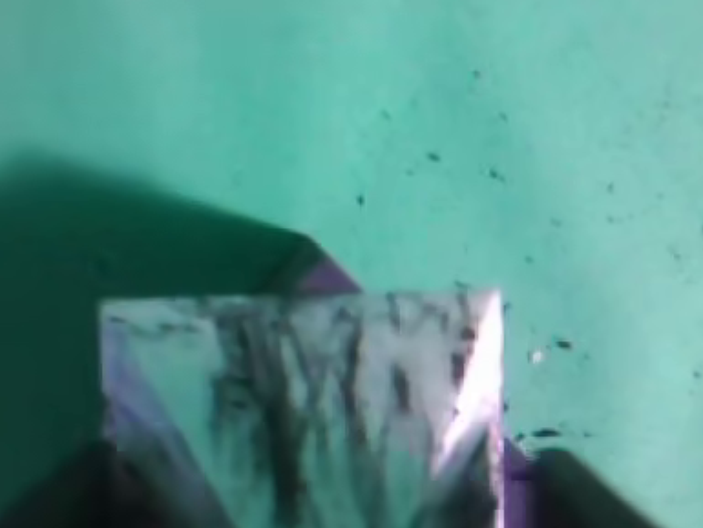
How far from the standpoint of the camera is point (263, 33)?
0.196 meters

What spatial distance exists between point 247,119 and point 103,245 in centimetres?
4.2

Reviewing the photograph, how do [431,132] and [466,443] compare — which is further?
[431,132]

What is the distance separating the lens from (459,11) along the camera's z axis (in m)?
0.202

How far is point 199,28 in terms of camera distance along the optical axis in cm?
19.5

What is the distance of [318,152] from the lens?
19.8cm

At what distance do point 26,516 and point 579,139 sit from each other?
0.501 feet

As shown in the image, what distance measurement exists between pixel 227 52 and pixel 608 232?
0.315 ft

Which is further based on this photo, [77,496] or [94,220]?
[94,220]

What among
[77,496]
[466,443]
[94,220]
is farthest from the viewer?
[94,220]

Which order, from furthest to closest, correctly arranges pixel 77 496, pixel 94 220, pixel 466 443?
pixel 94 220
pixel 466 443
pixel 77 496

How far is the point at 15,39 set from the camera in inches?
7.49

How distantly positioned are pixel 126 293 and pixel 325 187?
0.049m

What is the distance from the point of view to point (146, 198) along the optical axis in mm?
194

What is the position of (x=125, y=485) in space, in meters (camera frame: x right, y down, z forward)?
(-0.030, 0.030, 0.121)

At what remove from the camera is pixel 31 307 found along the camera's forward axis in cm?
19.2

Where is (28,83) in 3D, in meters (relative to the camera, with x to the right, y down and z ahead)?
(-0.070, -0.039, 0.191)

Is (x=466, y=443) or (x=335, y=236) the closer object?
(x=466, y=443)

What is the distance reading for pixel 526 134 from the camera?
20.5cm

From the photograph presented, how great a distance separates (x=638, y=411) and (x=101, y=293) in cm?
12.5

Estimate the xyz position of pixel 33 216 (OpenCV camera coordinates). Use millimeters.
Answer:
(-69, -10, 192)

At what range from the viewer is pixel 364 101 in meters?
0.199

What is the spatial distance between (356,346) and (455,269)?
0.288ft
